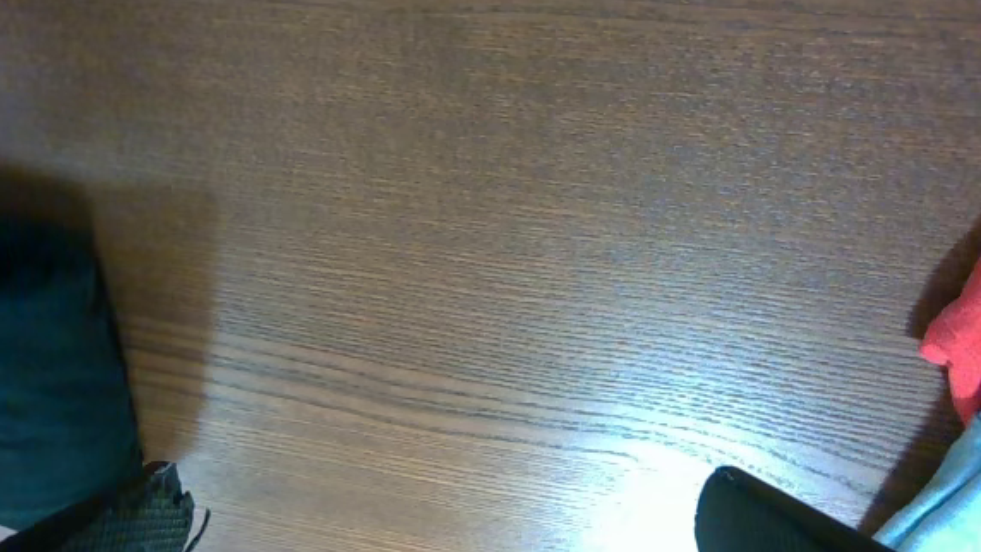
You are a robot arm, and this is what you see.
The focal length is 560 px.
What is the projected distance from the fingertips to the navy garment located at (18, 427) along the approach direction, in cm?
11.0 cm more.
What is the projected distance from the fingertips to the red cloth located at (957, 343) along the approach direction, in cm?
9.7 cm more.
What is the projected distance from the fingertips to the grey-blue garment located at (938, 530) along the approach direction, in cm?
8.4 cm more.
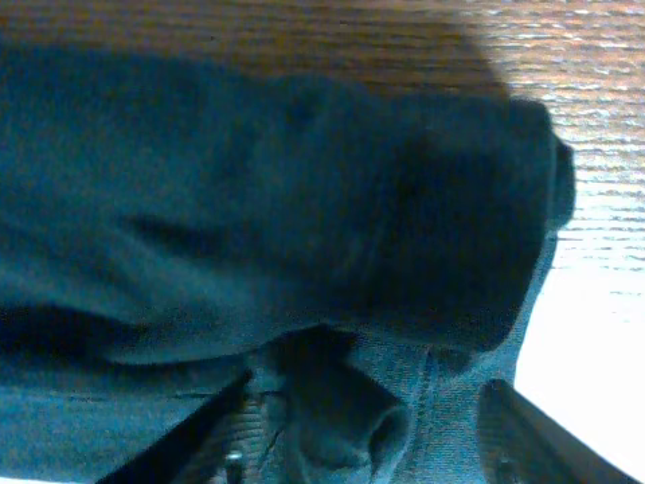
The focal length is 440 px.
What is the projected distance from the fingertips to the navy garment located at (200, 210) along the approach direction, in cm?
1.4 cm more.
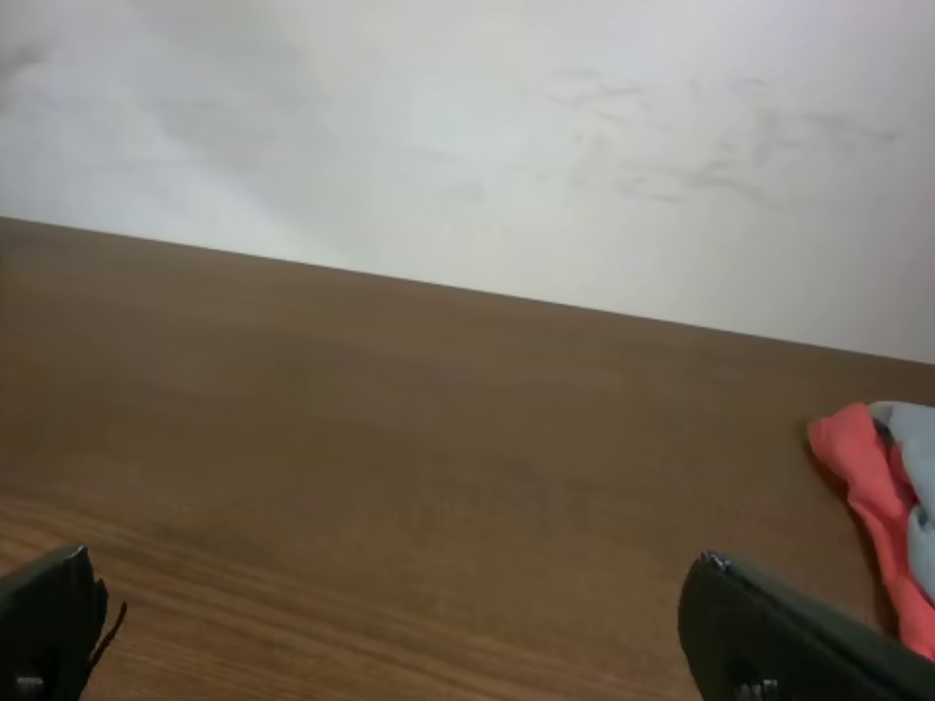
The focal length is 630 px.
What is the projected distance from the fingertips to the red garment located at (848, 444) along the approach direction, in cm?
26.4 cm more.
